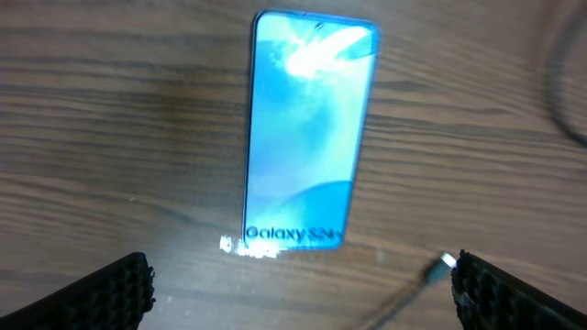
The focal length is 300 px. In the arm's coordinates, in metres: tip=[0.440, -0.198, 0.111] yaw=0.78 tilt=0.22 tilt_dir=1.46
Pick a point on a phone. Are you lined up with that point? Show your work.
Phone: pixel (315, 49)
Going straight down, the gripper lands at: (265, 166)
Error right in the picture ≈ 0.031 m
Error up in the picture ≈ 0.072 m
Picture right, in the arm's axes = (cos(yaw), sin(yaw)) = (cos(0.78), sin(0.78)) = (0.711, 0.703)
Picture up, in the arm's axes = (-sin(yaw), cos(yaw)) = (-0.703, 0.711)
Move = error right × picture right + error up × picture up = 0.031 × (0.711, 0.703) + 0.072 × (-0.703, 0.711) = (-0.029, 0.073) m
Target = tip + move = (0.440, -0.198) + (-0.029, 0.073) = (0.411, -0.125) m
Length of the move = √((-0.029)² + 0.073²) = 0.079 m
Lined up (within 0.02 m)? 0.079 ≥ 0.02, so no
